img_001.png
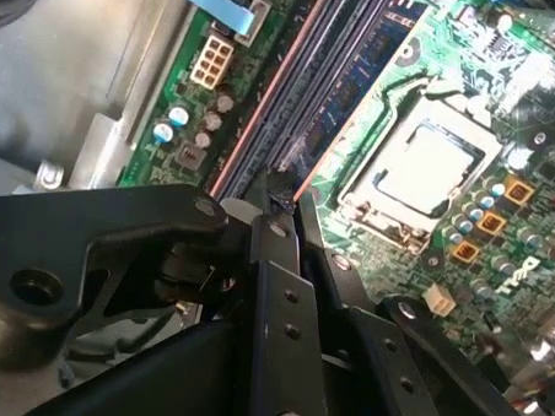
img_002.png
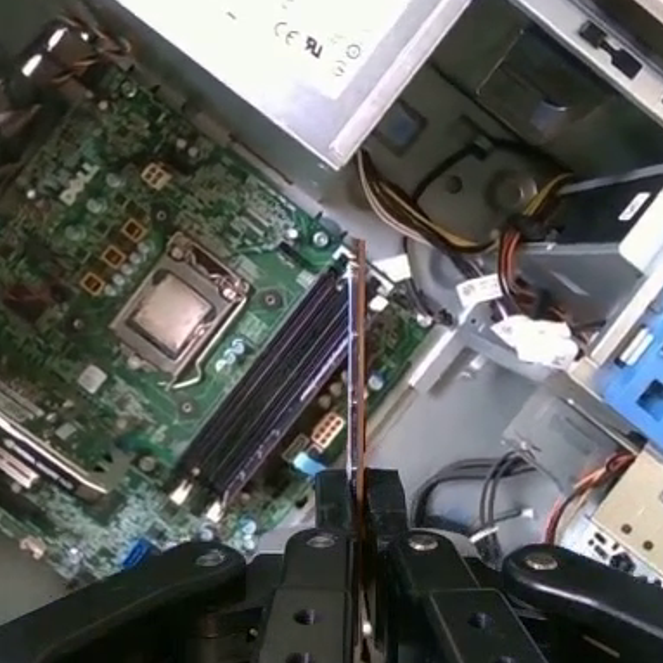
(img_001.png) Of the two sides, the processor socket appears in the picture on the right.
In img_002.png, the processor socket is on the left.
